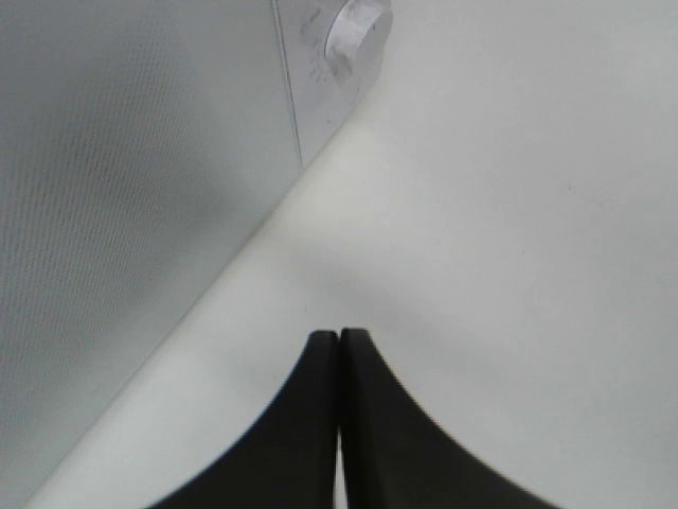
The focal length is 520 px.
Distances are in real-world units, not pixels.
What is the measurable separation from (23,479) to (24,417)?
0.073 meters

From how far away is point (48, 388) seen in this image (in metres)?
0.231

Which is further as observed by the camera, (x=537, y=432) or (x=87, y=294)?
(x=537, y=432)

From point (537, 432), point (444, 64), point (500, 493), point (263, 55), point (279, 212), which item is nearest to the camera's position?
point (500, 493)

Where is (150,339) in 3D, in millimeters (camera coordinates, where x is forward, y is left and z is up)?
(309, 109, -64)

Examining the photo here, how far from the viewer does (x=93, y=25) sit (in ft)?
0.460

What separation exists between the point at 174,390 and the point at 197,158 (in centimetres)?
17.4

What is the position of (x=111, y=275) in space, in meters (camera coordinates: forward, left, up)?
(0.220, 0.094, -0.018)

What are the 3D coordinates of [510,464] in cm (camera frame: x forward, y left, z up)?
(31.8, -10.4, -14.1)

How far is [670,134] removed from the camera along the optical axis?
39.0cm

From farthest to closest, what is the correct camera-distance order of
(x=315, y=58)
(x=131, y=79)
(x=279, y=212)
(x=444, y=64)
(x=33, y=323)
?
(x=444, y=64) > (x=279, y=212) > (x=315, y=58) > (x=33, y=323) > (x=131, y=79)

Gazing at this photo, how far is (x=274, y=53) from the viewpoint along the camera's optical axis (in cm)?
22.9

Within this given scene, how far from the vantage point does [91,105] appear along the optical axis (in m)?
0.156

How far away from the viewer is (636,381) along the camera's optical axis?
0.333m

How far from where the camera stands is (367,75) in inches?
14.34

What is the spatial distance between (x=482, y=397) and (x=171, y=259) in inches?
8.18

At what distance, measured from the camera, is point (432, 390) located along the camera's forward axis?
1.086 ft

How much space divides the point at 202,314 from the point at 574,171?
0.279 m

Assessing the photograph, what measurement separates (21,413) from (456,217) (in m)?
0.275

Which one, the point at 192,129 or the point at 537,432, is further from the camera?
the point at 537,432

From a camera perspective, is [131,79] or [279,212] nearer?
[131,79]

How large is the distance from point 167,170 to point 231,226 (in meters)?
0.097

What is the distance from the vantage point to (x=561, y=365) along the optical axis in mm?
336
